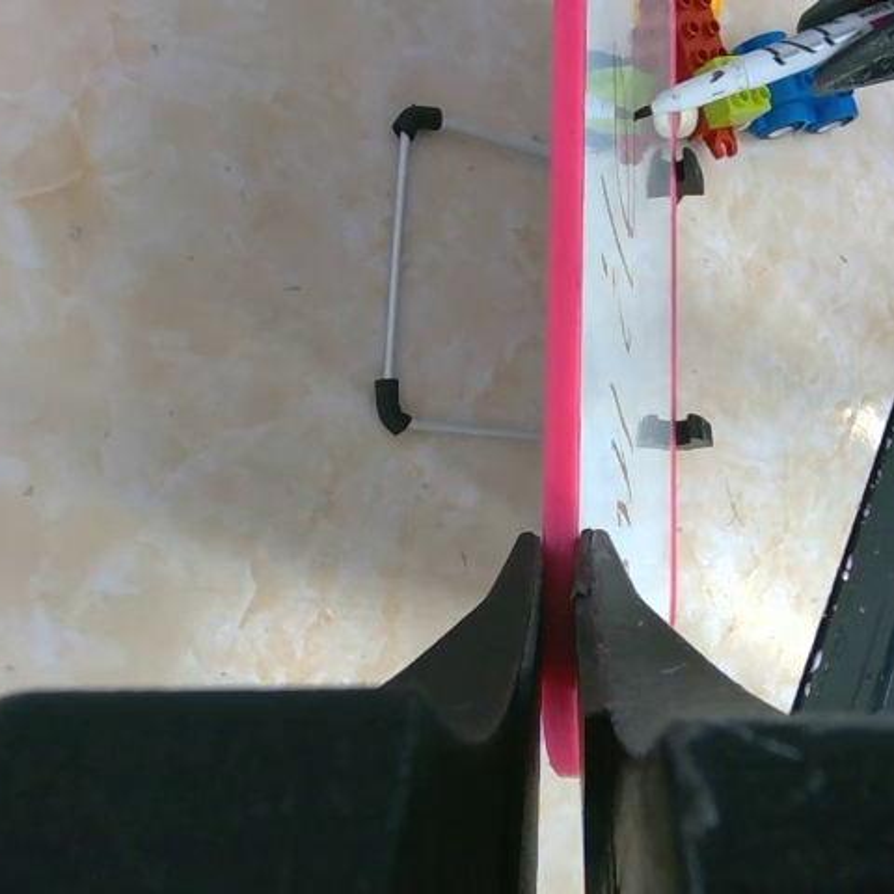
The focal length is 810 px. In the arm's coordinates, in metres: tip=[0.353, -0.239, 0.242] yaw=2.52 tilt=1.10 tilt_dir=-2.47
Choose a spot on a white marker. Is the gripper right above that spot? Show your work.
White marker: at (796, 54)
Going straight down, the gripper lands at: (317, 565)
Gap right in the image ≈ 0.089 m
Gap up in the image ≈ 0.146 m
Image right, in the arm's axes = (cos(yaw), sin(yaw)) = (cos(2.52), sin(2.52)) = (-0.813, 0.582)
Image up, in the arm's axes = (-sin(yaw), cos(yaw)) = (-0.582, -0.813)
Move = gap right × image right + gap up × image up = 0.089 × (-0.813, 0.582) + 0.146 × (-0.582, -0.813) = (-0.157, -0.067) m
Goal = tip + move = (0.353, -0.239) + (-0.157, -0.067) = (0.196, -0.306) m
Length of the move = √((-0.157)² + (-0.067)²) = 0.171 m
Lined up (within 0.02 m)? 0.171 ≥ 0.02, so no
